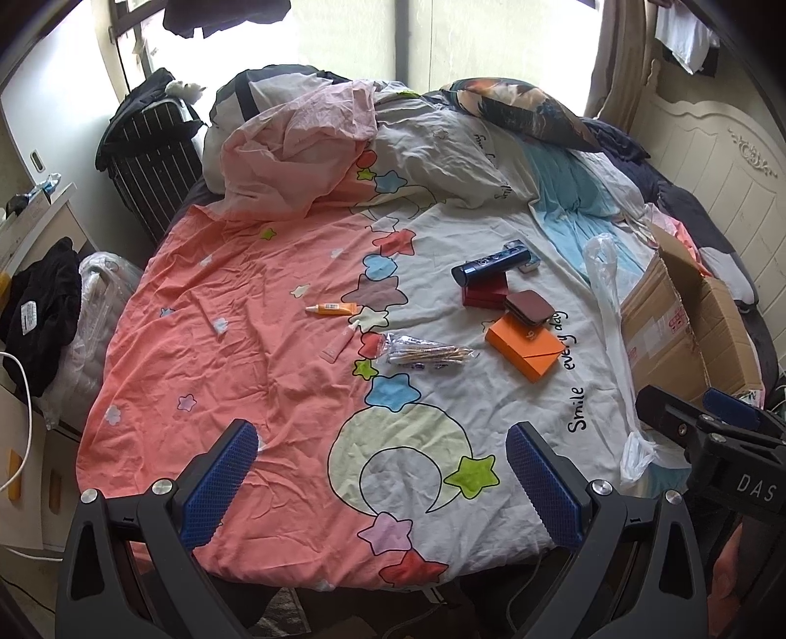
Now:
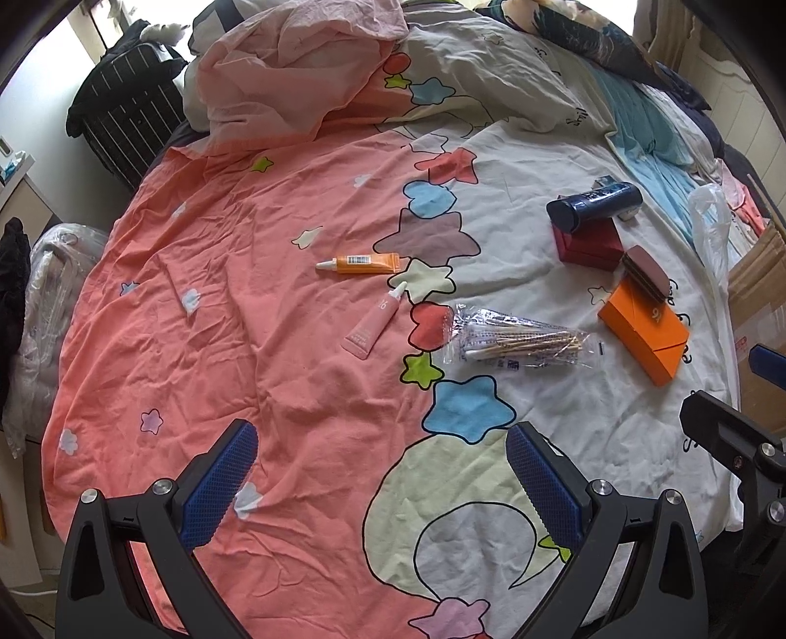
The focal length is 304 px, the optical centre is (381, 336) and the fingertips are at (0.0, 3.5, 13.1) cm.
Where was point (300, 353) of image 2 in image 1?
[295, 359]
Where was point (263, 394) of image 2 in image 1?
[272, 381]
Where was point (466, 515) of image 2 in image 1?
[391, 455]
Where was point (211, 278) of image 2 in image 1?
[234, 312]
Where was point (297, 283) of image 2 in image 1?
[294, 319]
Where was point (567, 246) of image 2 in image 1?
[466, 295]
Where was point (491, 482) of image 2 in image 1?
[406, 435]
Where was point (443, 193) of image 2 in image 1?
[389, 263]
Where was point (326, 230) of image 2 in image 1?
[312, 287]
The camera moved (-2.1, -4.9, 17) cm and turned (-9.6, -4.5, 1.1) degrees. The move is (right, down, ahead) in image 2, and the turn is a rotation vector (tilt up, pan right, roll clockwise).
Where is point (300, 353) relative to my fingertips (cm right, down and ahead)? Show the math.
Same point in image 1: (295, 359)
Lens distortion: small
Corrected for the turn = (295, 359) rotated by (9.6, 4.5, -1.1) degrees = (320, 309)
Disparity in y = 309 - 353 = -44 px
Pixels from centre = 309 - 336 = -27 px
Depth = (focal length × move down - pixels from centre × move ahead) / disparity = (304 × (-4.9) - (-27) × 17) / (-44) = (-1489.6 - (-459)) / (-44) = -1030.6 / (-44) = 23.4 cm
Right of the camera ≈ -6.4 cm
Down from the camera ≈ 1.4 cm
From the fingertips = (right, down, depth) - fingertips = (-6.4, 1.4, 23.4) - (0.0, 3.5, 13.1) = (-6.4, -2.1, 10.3) cm
Between the fingers? no
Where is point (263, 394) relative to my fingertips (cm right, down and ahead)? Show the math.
Same point in image 1: (272, 381)
Lens distortion: small
Corrected for the turn = (272, 381) rotated by (9.6, 4.5, -1.1) degrees = (300, 331)
Disparity in y = 331 - 394 = -63 px
Pixels from centre = 331 - 336 = -5 px
Depth = (focal length × move down - pixels from centre × move ahead) / disparity = (304 × (-4.9) - (-5) × 17) / (-63) = (-1489.6 - (-85)) / (-63) = -1404.6 / (-63) = 22.3 cm
Right of the camera ≈ -9.2 cm
Down from the camera ≈ 4.6 cm
From the fingertips = (right, down, depth) - fingertips = (-9.2, 4.6, 22.3) - (0.0, 3.5, 13.1) = (-9.2, 1.1, 9.2) cm
Between the fingers? no
